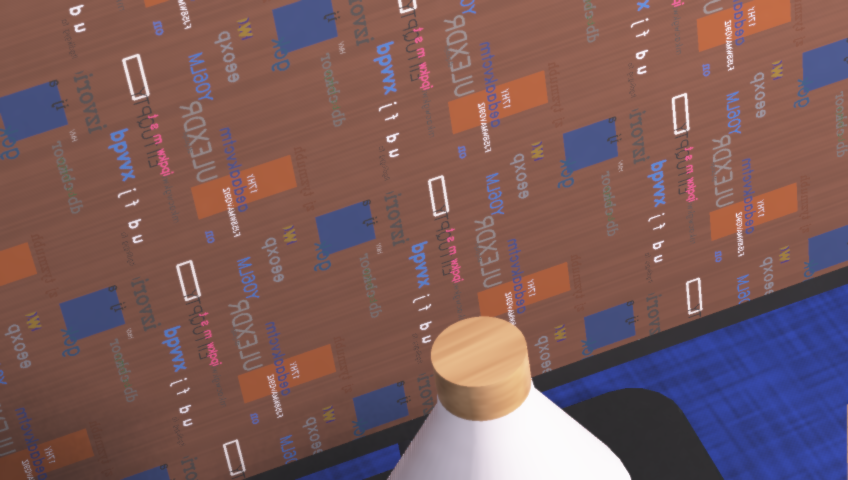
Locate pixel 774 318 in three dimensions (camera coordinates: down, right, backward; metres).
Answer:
(0.037, 0.165, -1.254)

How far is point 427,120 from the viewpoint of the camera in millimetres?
957

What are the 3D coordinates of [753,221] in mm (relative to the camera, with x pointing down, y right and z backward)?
(-7, 130, -1050)

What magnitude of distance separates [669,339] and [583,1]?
18.6 centimetres

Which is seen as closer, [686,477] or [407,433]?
[407,433]

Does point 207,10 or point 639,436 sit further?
point 639,436

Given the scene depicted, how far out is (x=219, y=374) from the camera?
100.2 centimetres

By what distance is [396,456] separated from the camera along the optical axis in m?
1.221

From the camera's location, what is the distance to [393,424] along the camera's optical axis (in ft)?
3.454

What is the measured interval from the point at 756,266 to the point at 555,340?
0.087 metres

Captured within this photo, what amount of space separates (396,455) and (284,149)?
0.310 meters

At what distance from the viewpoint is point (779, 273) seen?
42.31 inches

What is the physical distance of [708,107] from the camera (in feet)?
3.287

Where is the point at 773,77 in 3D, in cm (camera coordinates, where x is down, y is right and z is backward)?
(-6.1, 13.1, -100.4)

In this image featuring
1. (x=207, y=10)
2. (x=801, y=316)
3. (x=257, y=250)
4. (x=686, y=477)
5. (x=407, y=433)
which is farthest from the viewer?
(x=801, y=316)

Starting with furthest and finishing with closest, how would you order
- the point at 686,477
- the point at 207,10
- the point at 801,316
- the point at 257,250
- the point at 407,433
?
the point at 801,316, the point at 686,477, the point at 407,433, the point at 257,250, the point at 207,10

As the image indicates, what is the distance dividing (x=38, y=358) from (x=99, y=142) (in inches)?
3.83

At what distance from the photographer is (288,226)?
967 millimetres

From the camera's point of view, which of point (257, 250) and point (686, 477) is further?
point (686, 477)

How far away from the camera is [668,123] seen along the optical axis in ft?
3.281

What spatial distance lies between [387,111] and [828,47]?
0.176 meters

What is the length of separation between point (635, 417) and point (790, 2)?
0.283 metres

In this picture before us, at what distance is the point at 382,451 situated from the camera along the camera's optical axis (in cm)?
122.4
